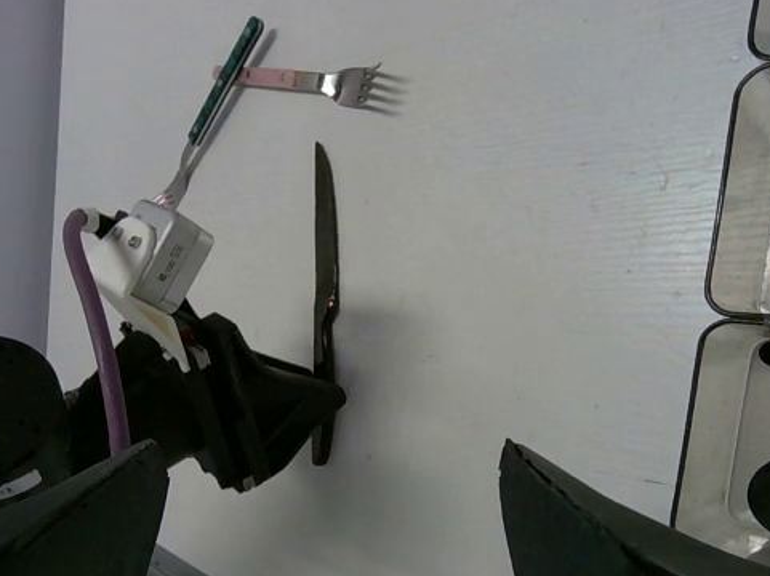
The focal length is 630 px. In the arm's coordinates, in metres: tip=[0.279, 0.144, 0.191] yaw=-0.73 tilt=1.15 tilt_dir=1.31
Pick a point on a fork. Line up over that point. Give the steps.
Fork: pixel (349, 85)
Where the gripper would land: (636, 441)
Gap right in the image ≈ -0.172 m
Gap up in the image ≈ 0.226 m
Image right, in the arm's axes = (cos(yaw), sin(yaw)) = (cos(-0.73), sin(-0.73)) = (0.745, -0.667)
Image up, in the arm's axes = (-sin(yaw), cos(yaw)) = (0.667, 0.745)
Move = gap right × image right + gap up × image up = -0.172 × (0.745, -0.667) + 0.226 × (0.667, 0.745) = (0.023, 0.283) m
Goal = tip + move = (0.279, 0.144) + (0.023, 0.283) = (0.302, 0.427) m
Length of the move = √(0.023² + 0.283²) = 0.284 m
Lined up before moving (within 0.02 m)? 0.284 ≥ 0.02, so no
